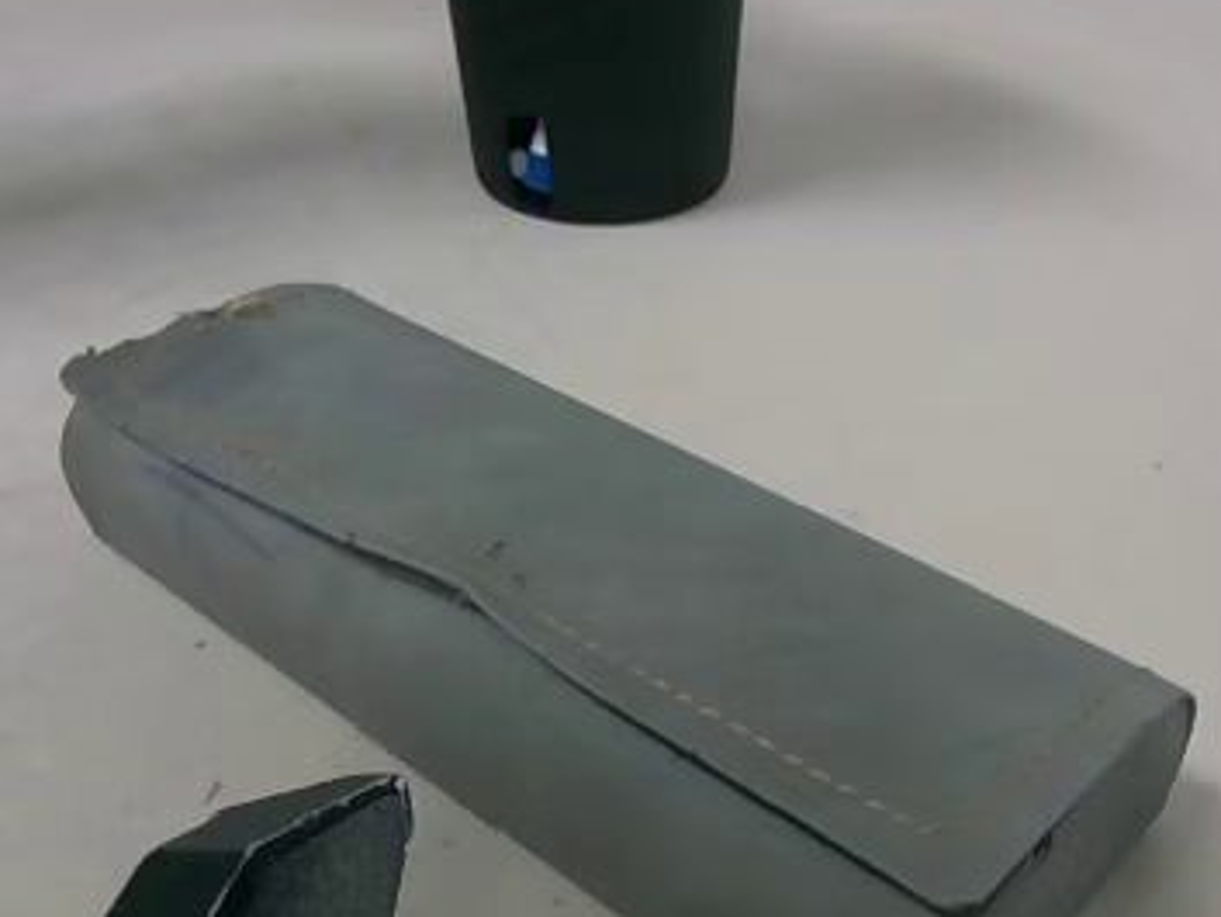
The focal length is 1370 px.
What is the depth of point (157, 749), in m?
0.186
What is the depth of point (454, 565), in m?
0.160
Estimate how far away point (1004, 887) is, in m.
0.126
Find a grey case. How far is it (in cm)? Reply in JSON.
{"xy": [845, 776], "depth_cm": 13.5}
